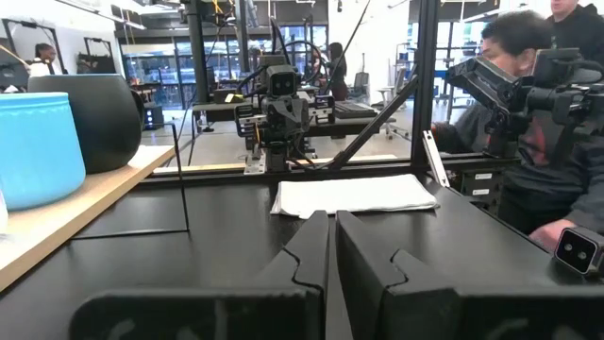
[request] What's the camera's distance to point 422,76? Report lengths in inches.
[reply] 28.6 inches
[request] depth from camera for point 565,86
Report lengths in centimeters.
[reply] 67.1 centimeters
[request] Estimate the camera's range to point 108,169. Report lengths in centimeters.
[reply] 36.2 centimeters
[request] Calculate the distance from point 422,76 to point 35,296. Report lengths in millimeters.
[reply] 809 millimeters
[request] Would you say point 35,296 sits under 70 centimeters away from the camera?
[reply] yes
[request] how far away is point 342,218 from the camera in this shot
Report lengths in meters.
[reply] 0.099 meters
